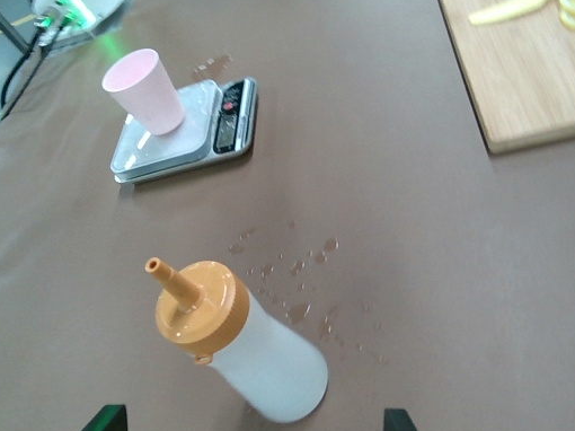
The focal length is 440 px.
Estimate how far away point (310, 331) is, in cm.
39.4
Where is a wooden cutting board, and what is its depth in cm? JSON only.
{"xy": [545, 81], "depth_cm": 43.2}
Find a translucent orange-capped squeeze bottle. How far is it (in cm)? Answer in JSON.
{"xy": [209, 313], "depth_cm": 23.7}
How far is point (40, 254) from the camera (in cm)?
59.8
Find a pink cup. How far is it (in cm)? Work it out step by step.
Location: (139, 84)
Edge pixels: (129, 112), (166, 73)
Span in pixels = √((166 - 129)² + (112 - 73)²) = 54 px
Real span ≈ 6.4 cm
Depth = focal length · real span / span in pixels = 440 · 6.4 / 54 = 52.1 cm
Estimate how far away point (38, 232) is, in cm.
62.6
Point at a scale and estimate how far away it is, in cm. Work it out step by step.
Location: (213, 134)
Edge pixels: (116, 147), (255, 109)
Span in pixels = √((255 - 116)² + (147 - 109)²) = 144 px
Real span ≈ 20.0 cm
Depth = focal length · real span / span in pixels = 440 · 20.0 / 144 = 61.1 cm
